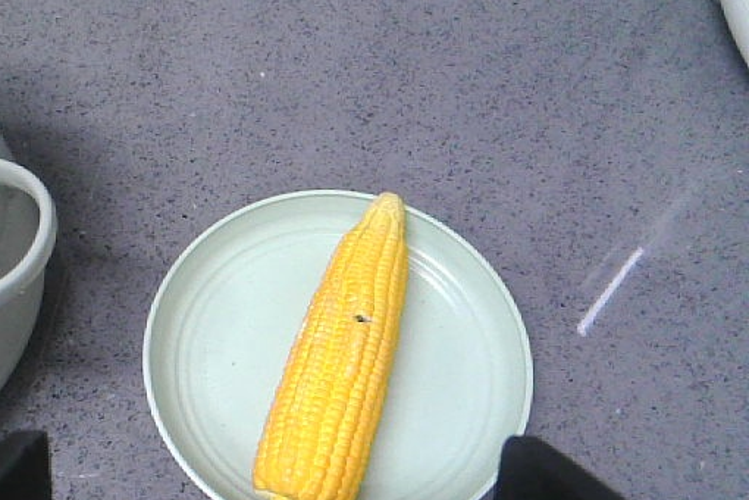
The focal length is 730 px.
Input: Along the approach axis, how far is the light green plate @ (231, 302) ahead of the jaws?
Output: Approx. 26.9 centimeters.
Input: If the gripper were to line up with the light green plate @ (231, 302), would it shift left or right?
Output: Left.
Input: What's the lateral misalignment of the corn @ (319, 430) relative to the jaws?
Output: Right 2.0 centimeters.
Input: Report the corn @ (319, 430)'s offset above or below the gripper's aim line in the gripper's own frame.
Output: Down 9.7 centimeters.
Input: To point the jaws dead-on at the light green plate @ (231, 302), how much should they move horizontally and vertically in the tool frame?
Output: Left 2.3 centimeters / down 7.0 centimeters.
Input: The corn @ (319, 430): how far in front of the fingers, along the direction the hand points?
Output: Approx. 18.0 centimeters.
